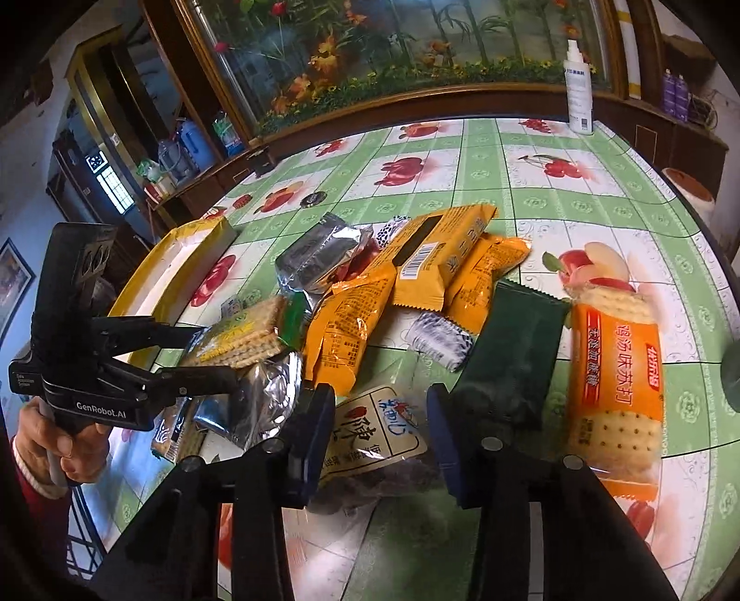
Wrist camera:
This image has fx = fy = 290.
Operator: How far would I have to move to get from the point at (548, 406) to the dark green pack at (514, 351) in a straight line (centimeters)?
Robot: 3.6
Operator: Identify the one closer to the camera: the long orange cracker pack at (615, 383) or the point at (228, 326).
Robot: long orange cracker pack at (615, 383)
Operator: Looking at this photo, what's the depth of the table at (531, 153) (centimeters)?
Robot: 28.8
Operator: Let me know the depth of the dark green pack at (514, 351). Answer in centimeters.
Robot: 14.0
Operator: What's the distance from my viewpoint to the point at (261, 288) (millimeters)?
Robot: 264
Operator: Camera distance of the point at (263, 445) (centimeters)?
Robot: 7.6
